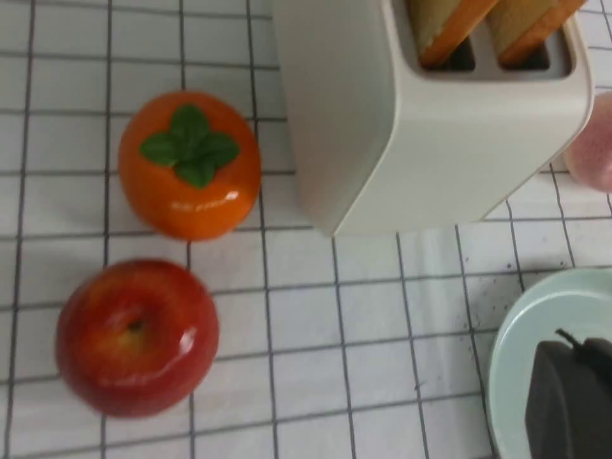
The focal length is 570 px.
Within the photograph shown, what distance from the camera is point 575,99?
0.891 feet

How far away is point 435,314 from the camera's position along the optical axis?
40.6 cm

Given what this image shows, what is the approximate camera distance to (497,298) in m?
0.422

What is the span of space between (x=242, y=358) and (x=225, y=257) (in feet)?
0.226

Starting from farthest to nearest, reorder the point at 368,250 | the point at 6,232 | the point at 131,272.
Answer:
the point at 368,250 → the point at 6,232 → the point at 131,272

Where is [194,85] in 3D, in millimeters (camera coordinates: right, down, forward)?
(-81, -106, 433)

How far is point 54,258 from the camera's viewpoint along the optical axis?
1.190 feet

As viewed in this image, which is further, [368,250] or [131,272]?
[368,250]

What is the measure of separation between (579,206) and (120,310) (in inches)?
14.76

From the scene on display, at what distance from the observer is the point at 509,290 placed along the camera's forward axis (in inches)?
16.82

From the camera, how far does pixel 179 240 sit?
0.355 metres

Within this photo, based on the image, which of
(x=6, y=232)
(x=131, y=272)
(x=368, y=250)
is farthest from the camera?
(x=368, y=250)

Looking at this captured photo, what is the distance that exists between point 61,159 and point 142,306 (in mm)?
145

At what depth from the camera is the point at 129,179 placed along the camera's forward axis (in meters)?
0.336

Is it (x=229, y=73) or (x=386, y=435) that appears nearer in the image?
(x=386, y=435)

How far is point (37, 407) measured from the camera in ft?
1.089

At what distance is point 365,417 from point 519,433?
111 millimetres

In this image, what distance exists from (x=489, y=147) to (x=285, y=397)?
0.196 metres

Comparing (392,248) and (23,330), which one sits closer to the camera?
(23,330)

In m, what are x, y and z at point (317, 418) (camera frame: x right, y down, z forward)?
(0.008, 0.119, 0.362)

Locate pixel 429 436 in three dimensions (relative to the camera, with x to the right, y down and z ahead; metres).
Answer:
(0.081, 0.136, 0.373)

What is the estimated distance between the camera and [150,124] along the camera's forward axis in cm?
34.2

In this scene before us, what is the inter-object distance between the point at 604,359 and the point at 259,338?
0.287 m
